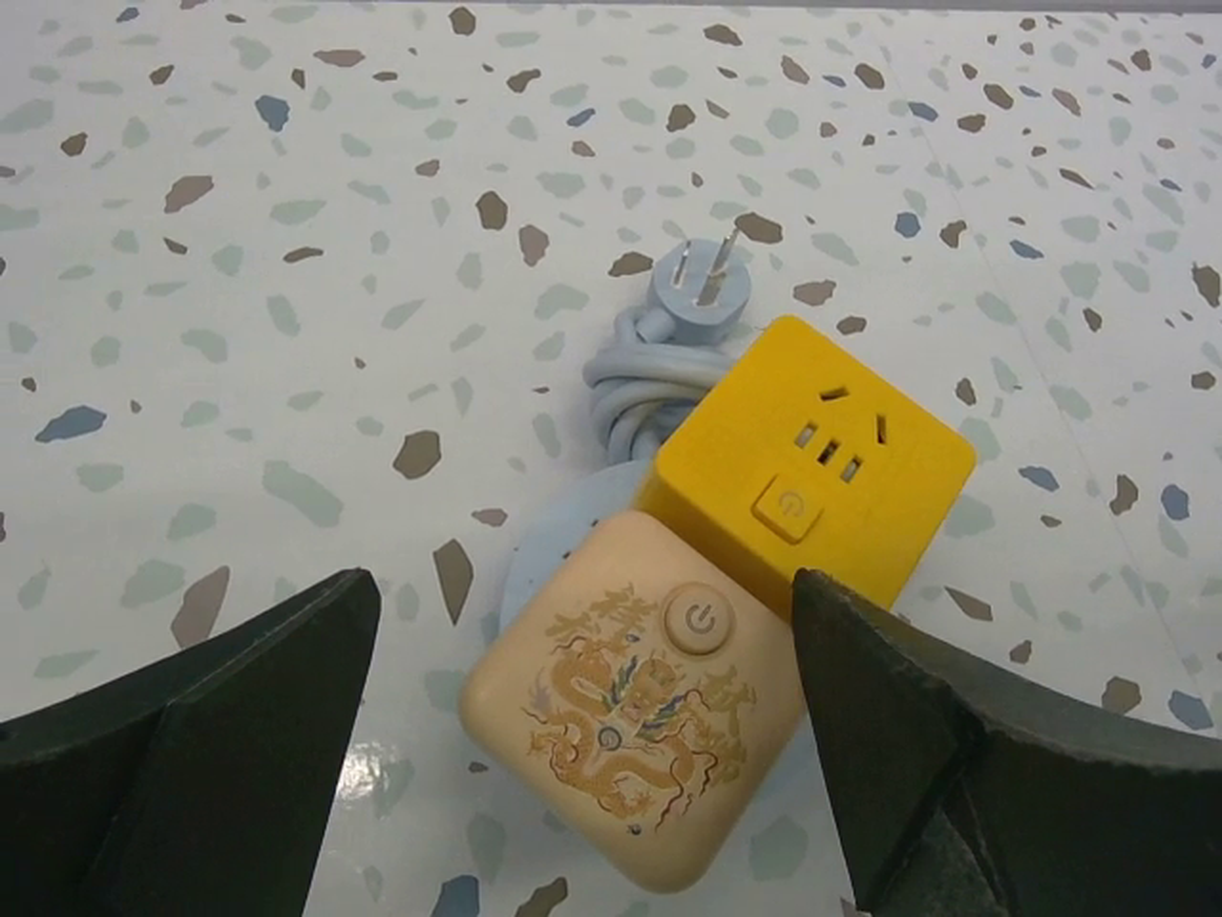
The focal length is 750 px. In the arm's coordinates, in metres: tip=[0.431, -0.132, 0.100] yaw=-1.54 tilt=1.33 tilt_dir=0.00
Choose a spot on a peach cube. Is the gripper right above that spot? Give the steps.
Peach cube: at (640, 717)
Where the gripper would land: (582, 587)
Offset right in the picture ≈ 0.011 m
Offset up in the picture ≈ -0.024 m
Picture right, in the arm's axes = (cos(yaw), sin(yaw)) = (cos(-1.54), sin(-1.54)) = (0.031, -1.000)
Picture up, in the arm's axes = (-sin(yaw), cos(yaw)) = (1.000, 0.031)
Move = offset right × picture right + offset up × picture up = 0.011 × (0.031, -1.000) + (-0.024) × (1.000, 0.031) = (-0.024, -0.012) m
Goal = tip + move = (0.431, -0.132) + (-0.024, -0.012) = (0.407, -0.144) m
Distance to move = √((-0.024)² + (-0.012)²) = 0.027 m
Lined up (within 0.02 m)? 0.027 ≥ 0.02, so no
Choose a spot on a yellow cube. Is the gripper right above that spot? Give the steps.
Yellow cube: at (812, 469)
Where the gripper would land: (582, 587)
Offset right in the picture ≈ 0.050 m
Offset up in the picture ≈ 0.028 m
Picture right, in the arm's axes = (cos(yaw), sin(yaw)) = (cos(-1.54), sin(-1.54)) = (0.031, -1.000)
Picture up, in the arm's axes = (-sin(yaw), cos(yaw)) = (1.000, 0.031)
Move = offset right × picture right + offset up × picture up = 0.050 × (0.031, -1.000) + 0.028 × (1.000, 0.031) = (0.030, -0.049) m
Goal = tip + move = (0.431, -0.132) + (0.030, -0.049) = (0.461, -0.181) m
Distance to move = √(0.030² + (-0.049)²) = 0.057 m
Lined up (within 0.02 m)? 0.057 ≥ 0.02, so no
